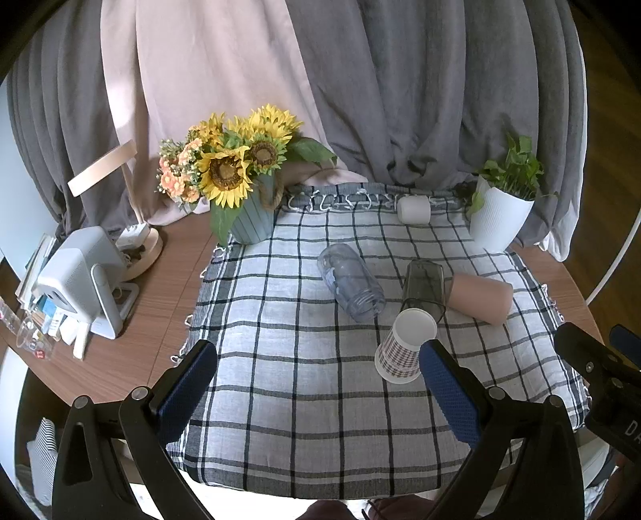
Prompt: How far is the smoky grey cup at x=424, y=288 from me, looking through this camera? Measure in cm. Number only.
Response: 33.4

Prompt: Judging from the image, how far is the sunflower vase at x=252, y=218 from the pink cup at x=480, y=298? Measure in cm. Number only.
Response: 42.2

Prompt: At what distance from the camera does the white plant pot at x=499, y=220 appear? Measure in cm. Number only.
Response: 37.4

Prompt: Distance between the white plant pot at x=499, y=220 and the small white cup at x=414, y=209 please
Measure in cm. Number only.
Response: 18.8

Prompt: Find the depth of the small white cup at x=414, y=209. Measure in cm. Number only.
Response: 49.0

